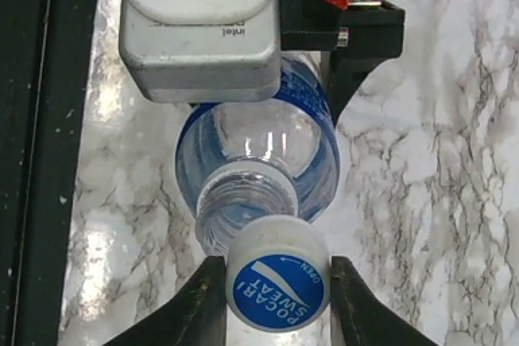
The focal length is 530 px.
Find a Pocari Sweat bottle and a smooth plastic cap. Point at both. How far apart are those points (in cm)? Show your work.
Pocari Sweat bottle: at (255, 162), depth ≈ 16.2 cm
Smooth plastic cap: at (277, 284), depth ≈ 13.9 cm
Gap in the image plane ≈ 3.5 cm
Depth gap = 16.2 − 13.9 = 2.3 cm
Total distance = √(gap in the image plane² + depth gap²) = √(3.5² + 2.3²) = 4.2 cm
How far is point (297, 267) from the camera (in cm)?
13.8
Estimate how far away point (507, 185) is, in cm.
43.4
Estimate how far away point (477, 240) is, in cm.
43.3
